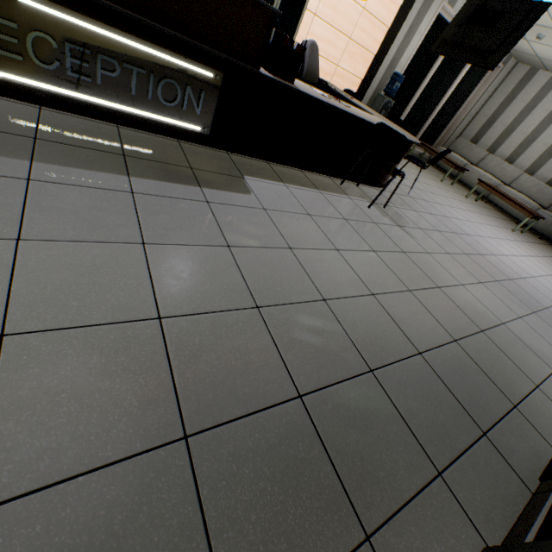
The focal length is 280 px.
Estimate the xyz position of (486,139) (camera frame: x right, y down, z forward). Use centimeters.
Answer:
(678, -442, 891)

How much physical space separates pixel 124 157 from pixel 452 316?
9.46 feet

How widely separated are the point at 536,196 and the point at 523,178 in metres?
0.69

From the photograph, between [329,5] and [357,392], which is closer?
[357,392]

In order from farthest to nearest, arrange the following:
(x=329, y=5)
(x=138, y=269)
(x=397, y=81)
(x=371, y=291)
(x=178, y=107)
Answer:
(x=397, y=81) > (x=329, y=5) > (x=178, y=107) > (x=371, y=291) > (x=138, y=269)

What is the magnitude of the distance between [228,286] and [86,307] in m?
0.65

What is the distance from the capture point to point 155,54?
211cm

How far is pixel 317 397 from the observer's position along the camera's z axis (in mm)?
1252

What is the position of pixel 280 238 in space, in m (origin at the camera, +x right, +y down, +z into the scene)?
(0.04, -0.29, 2.11)

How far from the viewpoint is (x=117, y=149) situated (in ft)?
6.80

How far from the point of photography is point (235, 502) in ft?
2.84

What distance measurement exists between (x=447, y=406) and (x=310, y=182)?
2.60 meters

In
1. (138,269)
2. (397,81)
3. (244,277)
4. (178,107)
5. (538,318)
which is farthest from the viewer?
(397,81)

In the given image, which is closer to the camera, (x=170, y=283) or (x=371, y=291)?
(x=170, y=283)

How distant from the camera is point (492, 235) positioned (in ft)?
17.6

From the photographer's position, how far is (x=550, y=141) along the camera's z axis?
7.69 metres

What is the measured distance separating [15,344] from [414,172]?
8.15 meters

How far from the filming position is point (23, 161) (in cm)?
157

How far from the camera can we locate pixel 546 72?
7715 mm

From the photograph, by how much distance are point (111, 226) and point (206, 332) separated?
809 millimetres

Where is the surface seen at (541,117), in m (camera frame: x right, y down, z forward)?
(7.53, -4.49, 7.83)

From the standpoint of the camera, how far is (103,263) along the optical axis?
51.2 inches
